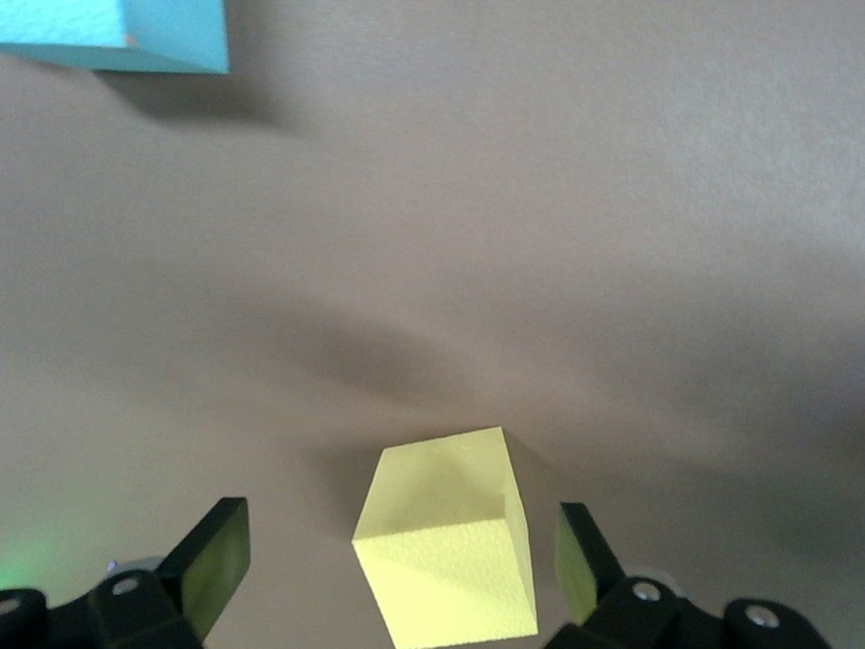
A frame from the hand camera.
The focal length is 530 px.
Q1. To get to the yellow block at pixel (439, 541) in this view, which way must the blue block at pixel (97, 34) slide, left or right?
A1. Right

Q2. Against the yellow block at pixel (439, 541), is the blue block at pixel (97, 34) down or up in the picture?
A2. Up

